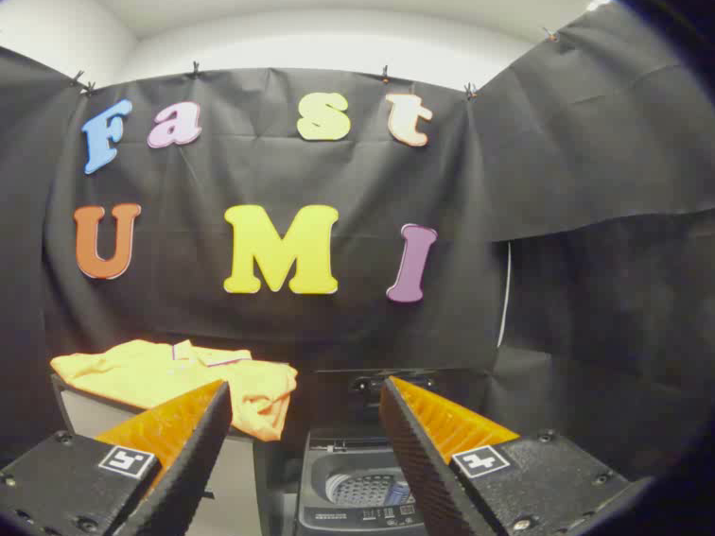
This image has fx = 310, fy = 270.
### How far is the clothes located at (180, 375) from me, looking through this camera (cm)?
That's 42.7 centimeters.

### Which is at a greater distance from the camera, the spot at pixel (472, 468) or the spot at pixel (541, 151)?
Probably the spot at pixel (541, 151).

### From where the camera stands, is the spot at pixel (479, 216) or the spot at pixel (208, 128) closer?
The spot at pixel (208, 128).

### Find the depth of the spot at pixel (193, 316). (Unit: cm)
That's 91.0 centimeters.

